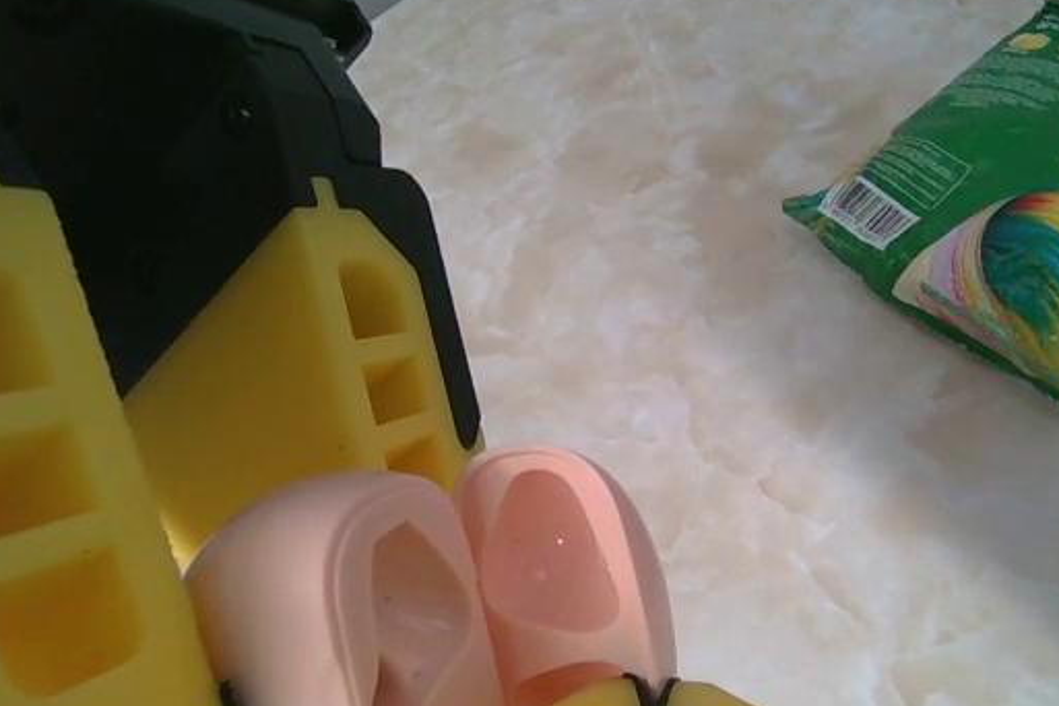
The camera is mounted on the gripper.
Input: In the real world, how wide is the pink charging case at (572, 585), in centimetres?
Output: 2.0 cm
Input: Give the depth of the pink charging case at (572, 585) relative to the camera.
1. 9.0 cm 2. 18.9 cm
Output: 1
